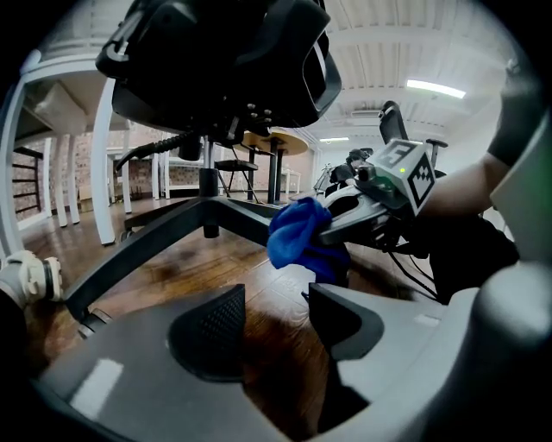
> What distance is the cloth @ (302, 237) from the camera at?
Maybe 148 mm.
> From this vantage point, how far off is the central column @ (208, 186)?
Around 313 mm.
> Which is farther from the spot the photo was taken from, pixel (272, 134) or pixel (287, 173)?
I'd go with pixel (287, 173).
> Estimate how far from the lens pixel (171, 170) is.
Roughly 1967 mm.
> Which has the larger distance to the camera, pixel (385, 196) or pixel (330, 270)?
It's pixel (330, 270).
> What margin of depth does pixel (173, 171) have over pixel (257, 199)?
Just about 585 mm.
